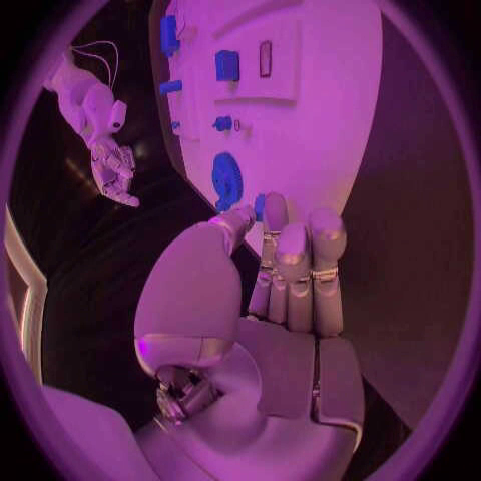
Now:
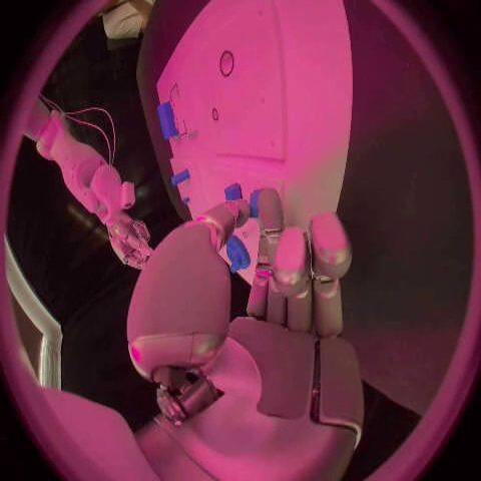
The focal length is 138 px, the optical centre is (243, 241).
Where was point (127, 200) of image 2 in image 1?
[116, 120]
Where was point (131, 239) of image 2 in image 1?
[111, 159]
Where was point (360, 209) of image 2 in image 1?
moved
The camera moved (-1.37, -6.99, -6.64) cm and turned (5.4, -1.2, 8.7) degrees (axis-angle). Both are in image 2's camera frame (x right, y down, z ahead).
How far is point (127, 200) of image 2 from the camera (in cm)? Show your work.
Match in image 1: (116, 120)
Lens distortion: too large to triangulate
Depth by eye ≈ 26.6 cm
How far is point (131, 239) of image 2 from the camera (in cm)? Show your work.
Match in image 1: (111, 159)
Lens distortion: too large to triangulate
Depth by eye ≈ 27.3 cm
